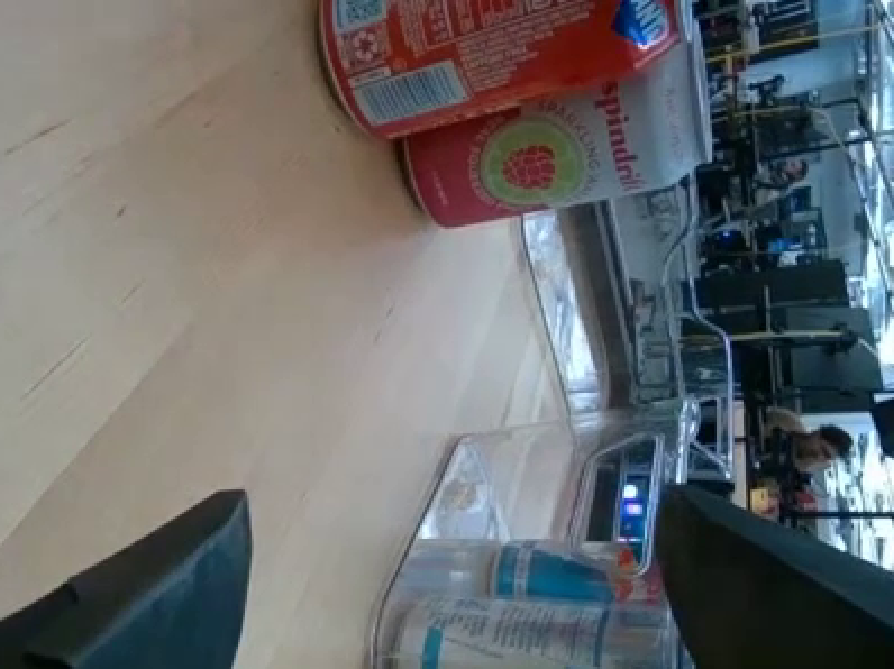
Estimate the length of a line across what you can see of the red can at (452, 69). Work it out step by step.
True size ≈ 10.9 cm
Edge pixels: (326, 69), (639, 69)
Size in pixels = 639 − 326 = 313 px
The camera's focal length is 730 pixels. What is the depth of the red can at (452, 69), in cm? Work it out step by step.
Distance = focal length × true size / size in pixels = 730 × 10.9 / 313 = 25.4 cm
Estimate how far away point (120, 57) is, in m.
0.186
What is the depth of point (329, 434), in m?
0.262
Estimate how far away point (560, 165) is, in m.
0.292
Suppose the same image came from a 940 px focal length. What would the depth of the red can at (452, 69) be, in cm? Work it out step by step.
Distance = focal length × true size / size in pixels = 940 × 10.9 / 313 = 32.7 cm
